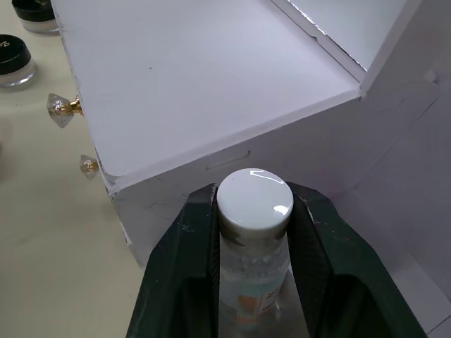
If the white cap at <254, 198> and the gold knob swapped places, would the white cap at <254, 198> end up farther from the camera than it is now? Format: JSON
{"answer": "yes"}
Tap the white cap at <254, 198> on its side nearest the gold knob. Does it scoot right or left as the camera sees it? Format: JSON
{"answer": "right"}
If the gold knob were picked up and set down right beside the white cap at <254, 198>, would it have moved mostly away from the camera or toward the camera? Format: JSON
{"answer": "toward the camera"}
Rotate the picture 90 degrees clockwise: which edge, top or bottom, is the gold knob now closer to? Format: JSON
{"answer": "top"}
